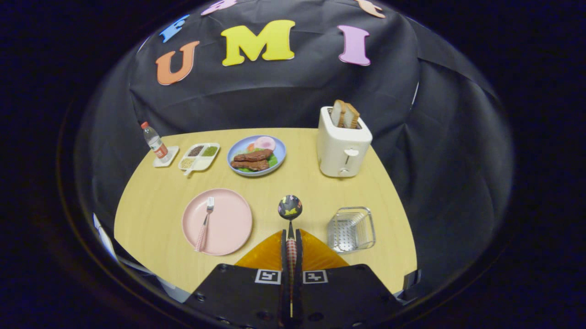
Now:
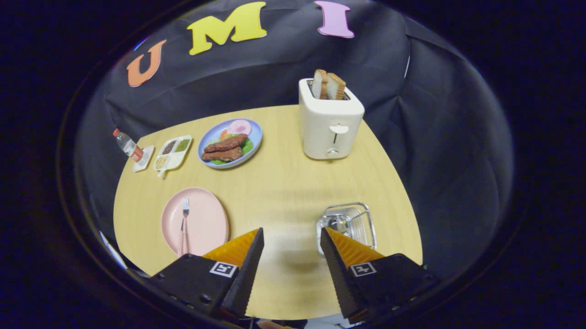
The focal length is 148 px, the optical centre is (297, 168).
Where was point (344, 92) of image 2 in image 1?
[358, 122]
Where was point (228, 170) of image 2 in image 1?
[254, 178]
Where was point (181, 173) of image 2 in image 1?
[207, 175]
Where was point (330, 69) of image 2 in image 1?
[346, 96]
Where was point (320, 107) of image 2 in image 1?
[337, 134]
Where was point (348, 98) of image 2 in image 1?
[360, 127]
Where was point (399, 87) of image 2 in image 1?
[406, 114]
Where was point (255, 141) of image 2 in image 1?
[279, 156]
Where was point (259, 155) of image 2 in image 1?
[282, 169]
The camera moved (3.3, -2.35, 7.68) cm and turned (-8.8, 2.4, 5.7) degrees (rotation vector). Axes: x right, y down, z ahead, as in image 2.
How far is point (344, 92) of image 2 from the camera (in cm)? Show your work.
Same point in image 1: (358, 122)
Lens distortion: too large to triangulate
Depth ≈ 29.4 cm
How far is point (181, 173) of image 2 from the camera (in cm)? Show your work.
Same point in image 1: (207, 175)
Lens distortion: too large to triangulate
Depth ≈ 35.5 cm
